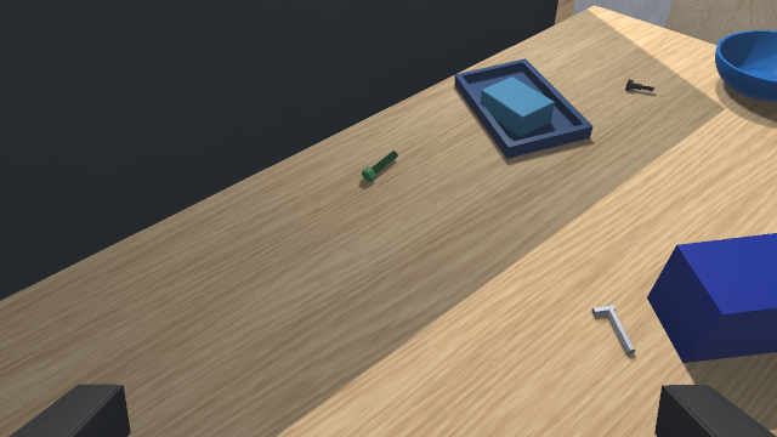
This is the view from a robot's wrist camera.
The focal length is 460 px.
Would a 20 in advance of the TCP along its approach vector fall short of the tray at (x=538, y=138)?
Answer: No.
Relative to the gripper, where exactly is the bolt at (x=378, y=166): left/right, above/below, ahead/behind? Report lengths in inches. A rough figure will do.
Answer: Left by 1 in; up by 0 in; forward by 14 in.
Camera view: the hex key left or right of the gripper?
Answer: Right.
